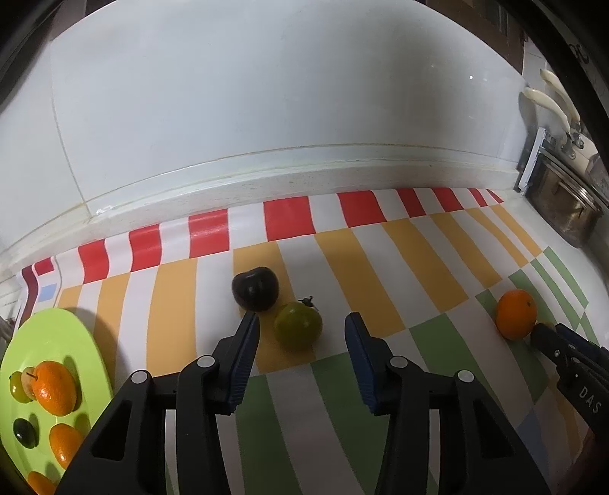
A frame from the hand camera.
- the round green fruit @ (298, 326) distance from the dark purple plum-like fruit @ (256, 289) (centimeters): 3.6
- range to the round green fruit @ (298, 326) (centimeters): 12.4
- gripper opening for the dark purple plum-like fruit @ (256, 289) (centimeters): 3.0
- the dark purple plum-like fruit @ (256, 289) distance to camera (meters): 0.140
